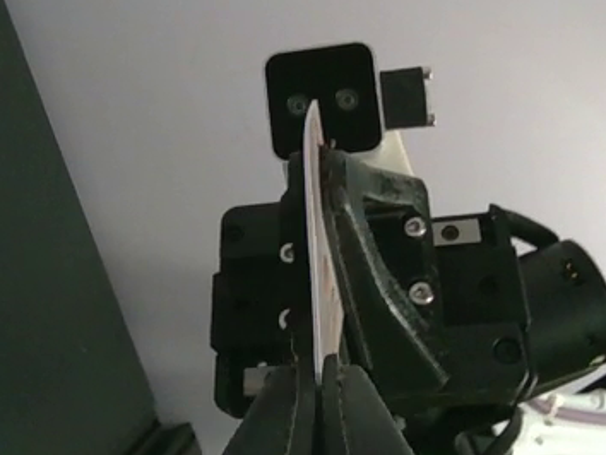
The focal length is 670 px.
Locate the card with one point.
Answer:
(314, 247)

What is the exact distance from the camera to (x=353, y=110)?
24.1 centimetres

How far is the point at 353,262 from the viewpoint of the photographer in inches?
6.28

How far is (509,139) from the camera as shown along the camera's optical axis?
0.763 meters

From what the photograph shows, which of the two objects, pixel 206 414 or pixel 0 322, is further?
pixel 206 414

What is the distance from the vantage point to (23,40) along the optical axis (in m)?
0.810

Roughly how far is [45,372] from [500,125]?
53.6cm

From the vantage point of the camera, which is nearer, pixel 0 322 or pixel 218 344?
pixel 218 344

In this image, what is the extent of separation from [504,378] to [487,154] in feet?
1.986

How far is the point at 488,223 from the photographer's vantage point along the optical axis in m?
0.230

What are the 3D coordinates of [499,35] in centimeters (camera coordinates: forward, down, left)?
(75.9, -22.3, -22.7)

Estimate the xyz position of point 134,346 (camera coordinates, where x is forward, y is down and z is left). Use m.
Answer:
(0.756, 0.130, 0.185)

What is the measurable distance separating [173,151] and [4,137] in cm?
21.4

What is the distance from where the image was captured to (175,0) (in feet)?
2.606

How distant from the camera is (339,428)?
7.3 cm

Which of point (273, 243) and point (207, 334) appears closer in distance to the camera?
point (273, 243)

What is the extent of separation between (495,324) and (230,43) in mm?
655

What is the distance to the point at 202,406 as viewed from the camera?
2.672 ft
